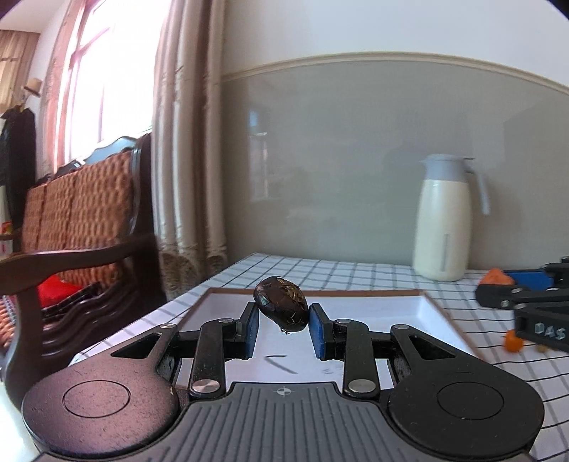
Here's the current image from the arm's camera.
> How much distance separates the camera from the dark brown fruit seen at column 281, row 304 in m? Leave out the unit.
0.143
> Which one is farther, camera-wise: the surface at column 484, row 340 or the surface at column 295, row 255?
surface at column 295, row 255
> Which one is more distant from the lens: the surface at column 138, row 331 or the surface at column 294, row 310?
surface at column 138, row 331
> Estimate depth: the surface at column 259, row 205. Answer in m. Leave out the unit.
0.760
> What's the distance to the surface at column 379, row 210 from the camera position in m? Leave out the unit.
0.645
> Estimate the camera's range to the surface at column 385, row 326. Answer in m. Leave out the unit.
0.356
